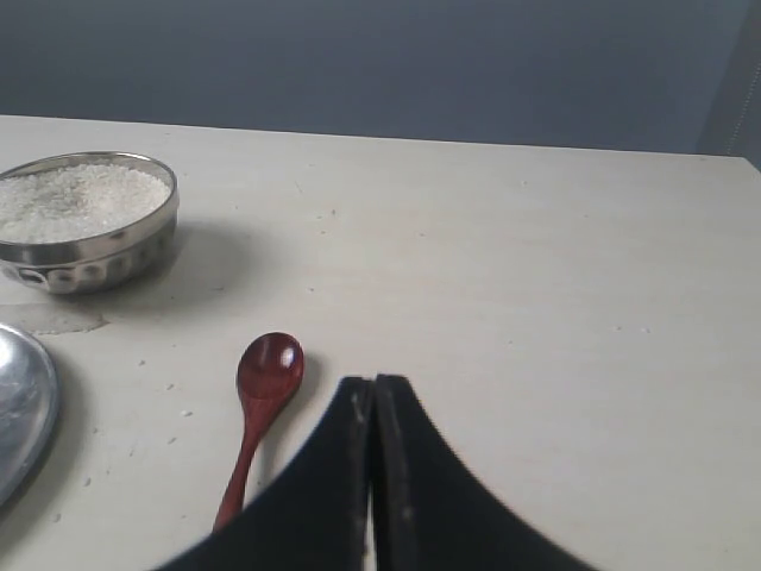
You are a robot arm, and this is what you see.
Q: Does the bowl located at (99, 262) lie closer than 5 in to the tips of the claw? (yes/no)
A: No.
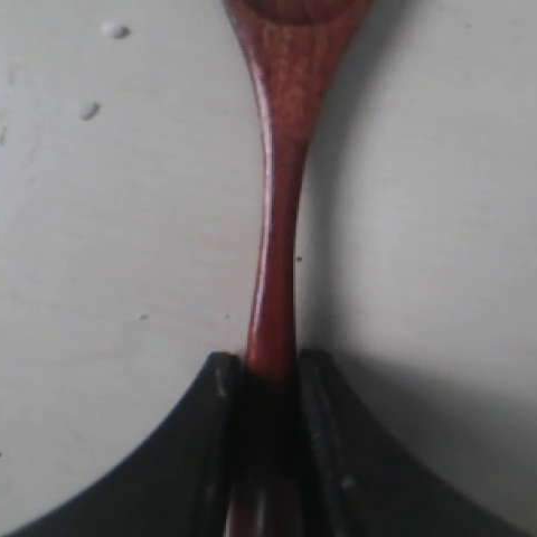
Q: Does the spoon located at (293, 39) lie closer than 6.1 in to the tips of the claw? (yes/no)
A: Yes.
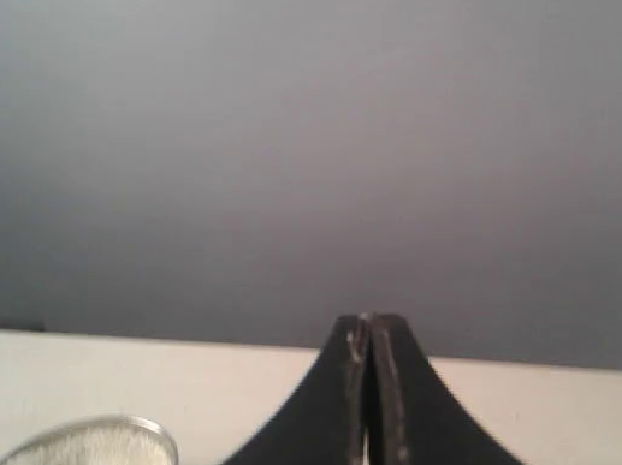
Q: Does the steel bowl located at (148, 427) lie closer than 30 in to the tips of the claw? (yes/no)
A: Yes.
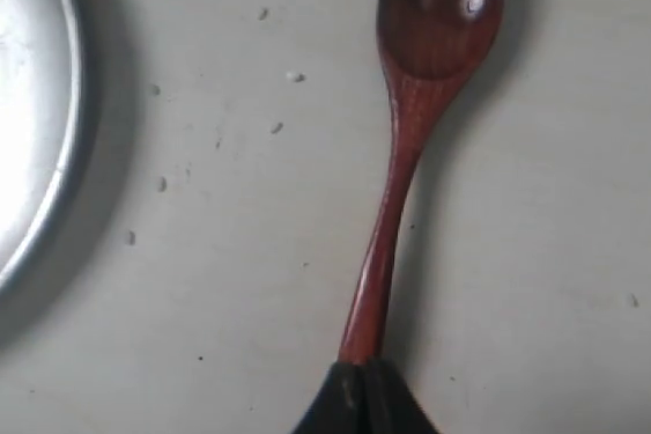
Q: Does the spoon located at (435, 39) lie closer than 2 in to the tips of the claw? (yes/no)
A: No.
